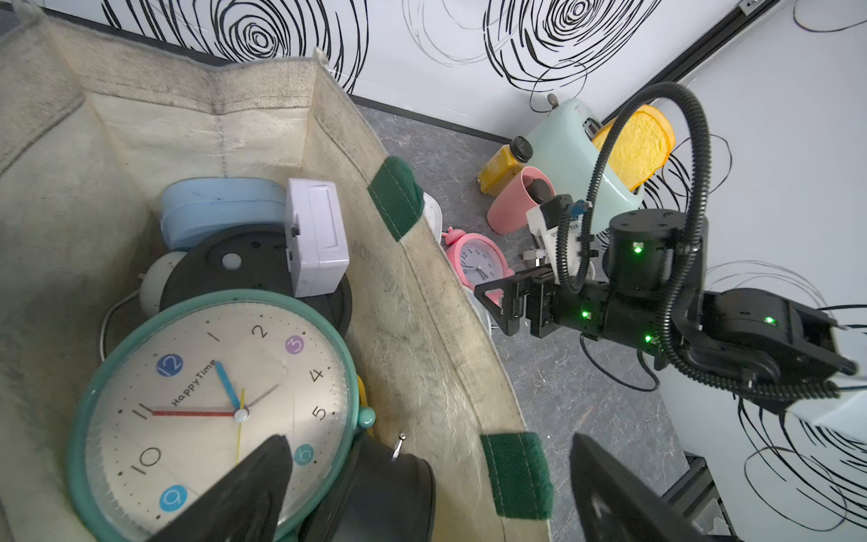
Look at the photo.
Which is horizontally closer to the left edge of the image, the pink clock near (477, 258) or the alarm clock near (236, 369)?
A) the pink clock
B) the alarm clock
B
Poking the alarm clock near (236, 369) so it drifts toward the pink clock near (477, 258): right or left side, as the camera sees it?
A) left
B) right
A
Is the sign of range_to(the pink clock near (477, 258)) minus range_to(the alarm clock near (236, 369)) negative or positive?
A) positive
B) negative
A
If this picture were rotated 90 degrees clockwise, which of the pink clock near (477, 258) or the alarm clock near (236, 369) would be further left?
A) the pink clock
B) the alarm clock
B
